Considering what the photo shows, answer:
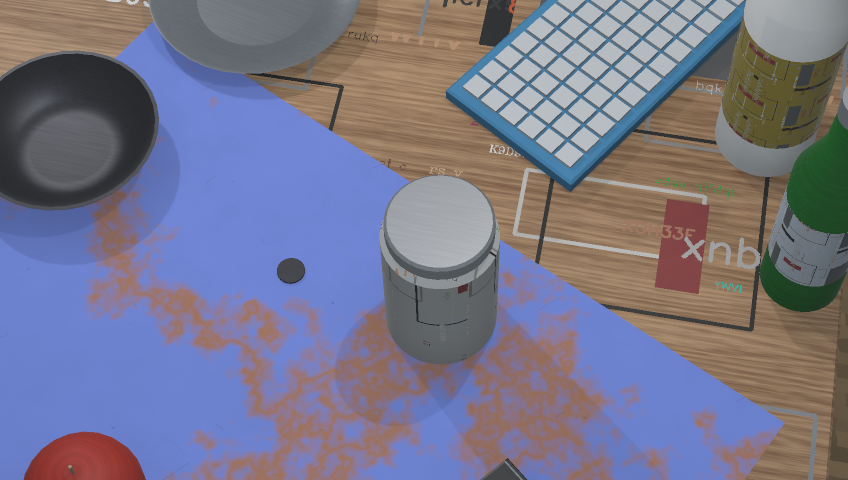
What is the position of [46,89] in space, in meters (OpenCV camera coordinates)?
(-0.300, -0.119, 1.311)

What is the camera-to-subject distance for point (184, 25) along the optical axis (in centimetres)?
134.2

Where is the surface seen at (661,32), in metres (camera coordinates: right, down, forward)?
(0.190, -0.166, 1.323)

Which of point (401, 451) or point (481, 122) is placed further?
point (481, 122)

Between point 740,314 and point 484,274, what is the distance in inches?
8.91

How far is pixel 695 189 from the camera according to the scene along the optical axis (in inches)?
50.00

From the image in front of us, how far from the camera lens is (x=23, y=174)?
1.281 meters

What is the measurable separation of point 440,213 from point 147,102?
0.308m

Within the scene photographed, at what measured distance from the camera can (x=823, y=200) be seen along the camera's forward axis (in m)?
1.092

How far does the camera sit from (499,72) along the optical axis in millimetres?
1307

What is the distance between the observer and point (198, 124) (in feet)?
4.289

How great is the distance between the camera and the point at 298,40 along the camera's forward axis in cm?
133.5

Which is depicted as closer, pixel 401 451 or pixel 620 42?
pixel 401 451

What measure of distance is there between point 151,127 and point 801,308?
51.0 cm

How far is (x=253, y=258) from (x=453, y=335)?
183 mm

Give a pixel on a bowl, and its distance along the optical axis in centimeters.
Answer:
(72, 129), 130.2 centimeters

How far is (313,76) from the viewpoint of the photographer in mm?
1329

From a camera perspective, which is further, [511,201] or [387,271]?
[511,201]
